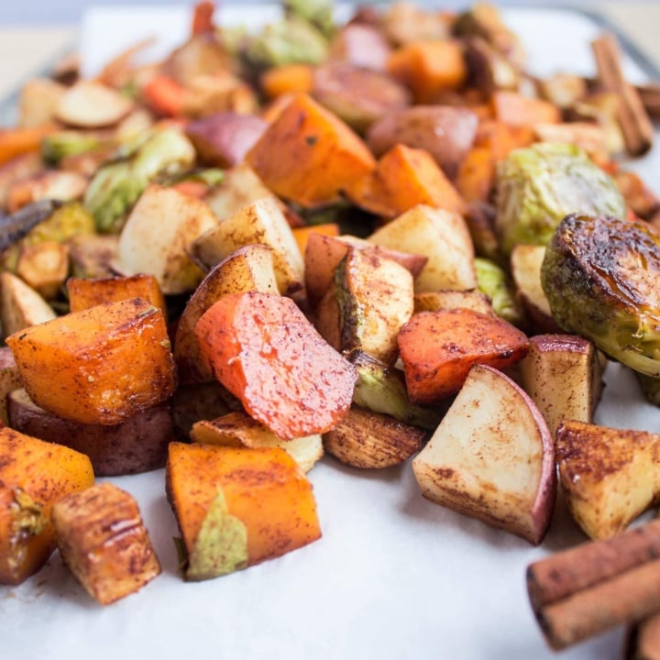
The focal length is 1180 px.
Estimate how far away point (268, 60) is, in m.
0.449
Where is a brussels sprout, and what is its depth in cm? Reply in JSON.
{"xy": [549, 192], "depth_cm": 31.3}
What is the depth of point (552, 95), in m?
0.425
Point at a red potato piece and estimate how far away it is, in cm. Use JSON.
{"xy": [99, 438], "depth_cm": 26.7}
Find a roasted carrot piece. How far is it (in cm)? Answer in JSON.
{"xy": [276, 363], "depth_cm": 25.5}
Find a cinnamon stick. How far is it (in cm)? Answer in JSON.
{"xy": [625, 93], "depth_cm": 43.0}
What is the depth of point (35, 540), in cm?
24.2
